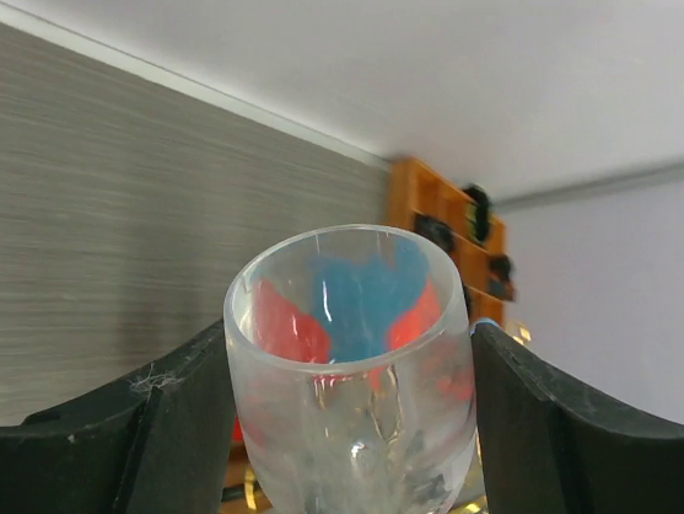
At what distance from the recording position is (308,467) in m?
0.12

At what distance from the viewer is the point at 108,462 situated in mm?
68

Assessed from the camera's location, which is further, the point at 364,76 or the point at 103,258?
the point at 364,76

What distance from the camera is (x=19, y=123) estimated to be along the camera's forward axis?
41.3cm

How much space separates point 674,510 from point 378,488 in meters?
0.08

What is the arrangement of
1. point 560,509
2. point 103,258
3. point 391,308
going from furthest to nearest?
point 103,258, point 391,308, point 560,509

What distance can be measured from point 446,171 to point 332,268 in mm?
754

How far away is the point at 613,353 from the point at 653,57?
567mm

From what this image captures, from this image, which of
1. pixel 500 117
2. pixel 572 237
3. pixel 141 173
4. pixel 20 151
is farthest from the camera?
pixel 572 237

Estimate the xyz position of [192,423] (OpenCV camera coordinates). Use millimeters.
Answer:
(-32, 36, 102)

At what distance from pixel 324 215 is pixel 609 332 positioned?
61.5 centimetres

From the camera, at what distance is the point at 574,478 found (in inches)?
2.92

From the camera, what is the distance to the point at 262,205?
1.957ft

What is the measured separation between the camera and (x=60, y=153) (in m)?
0.43

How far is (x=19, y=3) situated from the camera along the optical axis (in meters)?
0.43

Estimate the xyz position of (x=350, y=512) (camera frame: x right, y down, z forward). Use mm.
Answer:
(2, 66, 121)

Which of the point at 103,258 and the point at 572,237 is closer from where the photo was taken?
the point at 103,258

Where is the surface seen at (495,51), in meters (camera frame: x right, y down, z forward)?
(0.165, -0.220, 0.514)

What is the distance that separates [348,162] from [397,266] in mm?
592

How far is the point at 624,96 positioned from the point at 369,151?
1.189 feet

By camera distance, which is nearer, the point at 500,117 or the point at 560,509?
the point at 560,509

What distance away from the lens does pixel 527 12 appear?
1.495 ft

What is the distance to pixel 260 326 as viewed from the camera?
0.15m
